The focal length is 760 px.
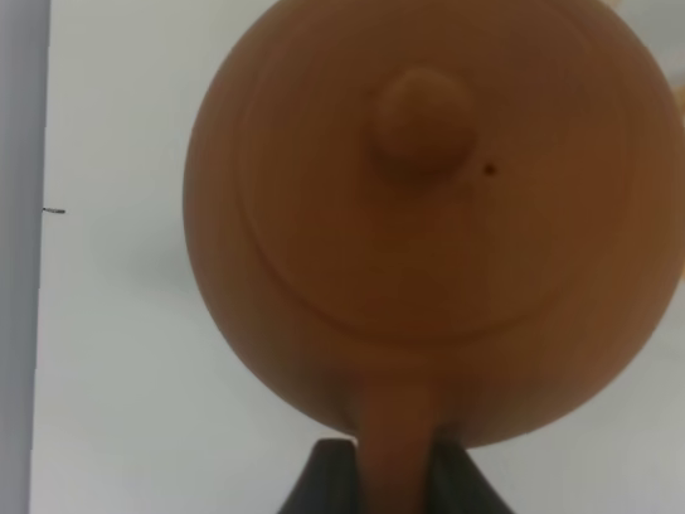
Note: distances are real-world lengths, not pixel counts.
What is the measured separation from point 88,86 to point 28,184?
0.047 m

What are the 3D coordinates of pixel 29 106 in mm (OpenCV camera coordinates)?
(-120, -58, 301)

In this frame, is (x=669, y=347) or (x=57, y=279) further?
(x=57, y=279)

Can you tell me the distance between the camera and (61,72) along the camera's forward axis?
0.296 metres

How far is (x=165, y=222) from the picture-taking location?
293mm

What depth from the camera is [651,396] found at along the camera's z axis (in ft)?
0.798

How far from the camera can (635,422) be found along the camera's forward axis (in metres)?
0.247

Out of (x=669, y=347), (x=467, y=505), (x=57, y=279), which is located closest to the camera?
(x=467, y=505)

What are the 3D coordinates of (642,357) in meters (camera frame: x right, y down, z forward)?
(0.095, 0.032, 0.242)

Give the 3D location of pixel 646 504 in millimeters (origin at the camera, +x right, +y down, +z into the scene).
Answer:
(100, 81, 250)

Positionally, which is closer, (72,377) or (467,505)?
(467,505)

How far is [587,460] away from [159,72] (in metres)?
0.202

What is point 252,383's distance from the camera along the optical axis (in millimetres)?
293

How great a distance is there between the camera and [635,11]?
226 mm

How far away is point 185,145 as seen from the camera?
0.284m

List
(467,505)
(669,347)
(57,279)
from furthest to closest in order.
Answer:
(57,279), (669,347), (467,505)

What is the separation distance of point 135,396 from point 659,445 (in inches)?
7.65

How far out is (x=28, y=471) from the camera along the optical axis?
1.062ft

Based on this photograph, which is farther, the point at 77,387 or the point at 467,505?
the point at 77,387

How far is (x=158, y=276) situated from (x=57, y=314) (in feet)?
0.156

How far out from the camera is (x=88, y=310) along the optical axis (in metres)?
0.307

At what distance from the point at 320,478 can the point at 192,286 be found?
21.0 centimetres

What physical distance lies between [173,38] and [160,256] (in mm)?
80
